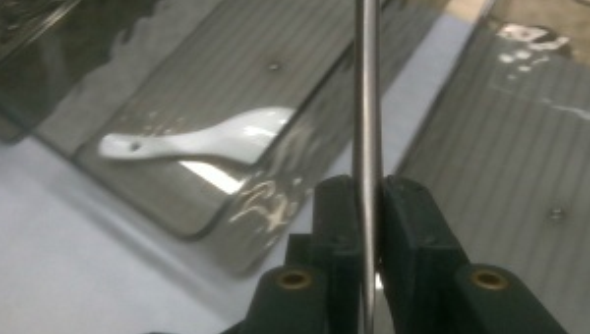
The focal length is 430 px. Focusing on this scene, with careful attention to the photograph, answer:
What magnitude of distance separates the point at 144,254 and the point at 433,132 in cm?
18.6

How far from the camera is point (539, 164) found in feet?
0.786

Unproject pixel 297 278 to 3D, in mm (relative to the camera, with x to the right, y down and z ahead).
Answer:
(1, 18, 70)

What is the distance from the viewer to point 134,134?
0.949 feet

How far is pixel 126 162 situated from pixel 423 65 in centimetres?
20.2

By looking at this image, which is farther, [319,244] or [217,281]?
[217,281]

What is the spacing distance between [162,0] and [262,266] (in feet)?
0.608

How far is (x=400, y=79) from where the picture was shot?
0.914ft

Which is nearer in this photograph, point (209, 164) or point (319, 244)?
point (319, 244)

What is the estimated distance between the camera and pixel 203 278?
0.785ft

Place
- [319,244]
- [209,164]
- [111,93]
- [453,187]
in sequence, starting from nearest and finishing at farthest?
1. [319,244]
2. [453,187]
3. [209,164]
4. [111,93]

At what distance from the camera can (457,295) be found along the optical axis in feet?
0.212

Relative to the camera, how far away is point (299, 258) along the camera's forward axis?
0.081 m

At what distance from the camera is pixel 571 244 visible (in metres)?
0.216

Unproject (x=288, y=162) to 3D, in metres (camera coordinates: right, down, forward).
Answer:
(-0.003, -0.002, 0.201)

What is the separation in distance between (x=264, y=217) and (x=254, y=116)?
76 millimetres

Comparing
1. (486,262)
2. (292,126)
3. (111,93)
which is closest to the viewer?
(292,126)

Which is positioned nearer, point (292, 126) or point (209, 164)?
point (292, 126)

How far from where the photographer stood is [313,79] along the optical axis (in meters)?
0.288

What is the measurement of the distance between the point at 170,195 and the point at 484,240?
184 millimetres

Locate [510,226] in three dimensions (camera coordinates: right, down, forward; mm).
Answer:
(119, 33, 226)

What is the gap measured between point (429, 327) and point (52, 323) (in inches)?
9.36

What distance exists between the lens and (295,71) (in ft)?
0.961
